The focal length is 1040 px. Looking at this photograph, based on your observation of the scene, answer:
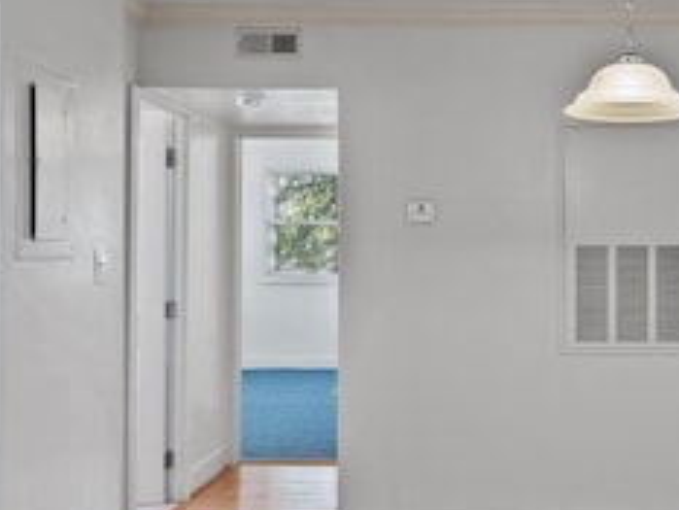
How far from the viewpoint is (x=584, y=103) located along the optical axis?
3.36m

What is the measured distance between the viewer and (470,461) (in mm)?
4917

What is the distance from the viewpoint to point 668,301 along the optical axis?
15.8 feet

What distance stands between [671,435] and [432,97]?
1980 mm

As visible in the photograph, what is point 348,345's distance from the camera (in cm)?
497

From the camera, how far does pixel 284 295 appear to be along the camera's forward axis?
39.1ft

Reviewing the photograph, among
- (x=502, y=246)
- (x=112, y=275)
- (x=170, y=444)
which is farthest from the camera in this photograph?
(x=170, y=444)

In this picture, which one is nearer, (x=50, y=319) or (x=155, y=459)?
(x=50, y=319)

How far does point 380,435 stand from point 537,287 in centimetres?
103

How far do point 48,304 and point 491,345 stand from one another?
217 cm

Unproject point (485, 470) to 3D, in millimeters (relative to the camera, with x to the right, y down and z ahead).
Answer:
(702, 1027, 4911)

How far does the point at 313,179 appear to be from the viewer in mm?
11708

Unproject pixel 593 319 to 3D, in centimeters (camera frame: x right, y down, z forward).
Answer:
(122, 31, 487)

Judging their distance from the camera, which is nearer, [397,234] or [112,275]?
[112,275]

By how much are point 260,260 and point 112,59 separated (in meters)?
7.79

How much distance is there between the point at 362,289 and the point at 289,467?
7.03 feet

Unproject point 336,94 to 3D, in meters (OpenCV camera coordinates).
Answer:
(0.00, -0.78, 5.08)

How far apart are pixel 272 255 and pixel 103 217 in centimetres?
786

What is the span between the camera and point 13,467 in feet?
10.8

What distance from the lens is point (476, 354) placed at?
4.91 metres

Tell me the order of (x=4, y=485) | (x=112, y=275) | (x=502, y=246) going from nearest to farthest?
(x=4, y=485), (x=112, y=275), (x=502, y=246)

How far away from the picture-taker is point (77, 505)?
379 centimetres

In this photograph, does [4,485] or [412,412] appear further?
[412,412]
